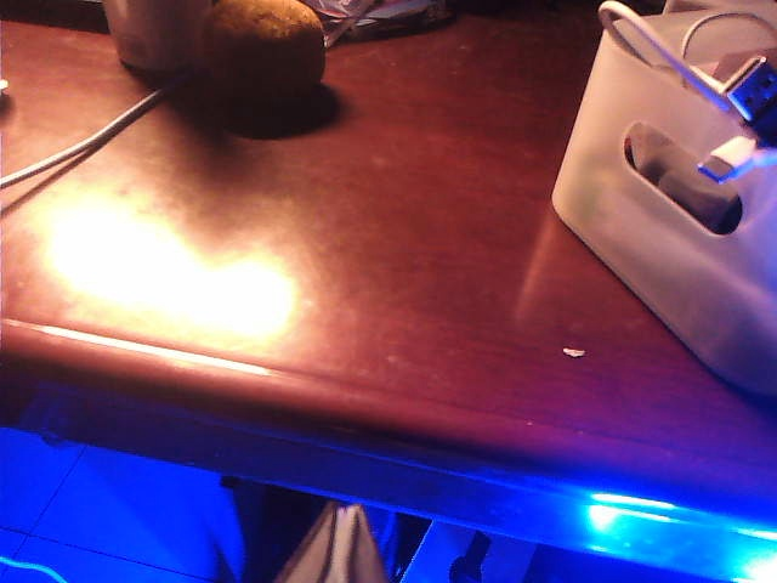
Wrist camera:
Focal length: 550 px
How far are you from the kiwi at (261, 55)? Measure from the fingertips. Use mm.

283 millimeters.

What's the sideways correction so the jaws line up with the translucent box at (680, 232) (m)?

From here, 0.113 meters right.

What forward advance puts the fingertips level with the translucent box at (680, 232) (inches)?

Still 5.0 inches.

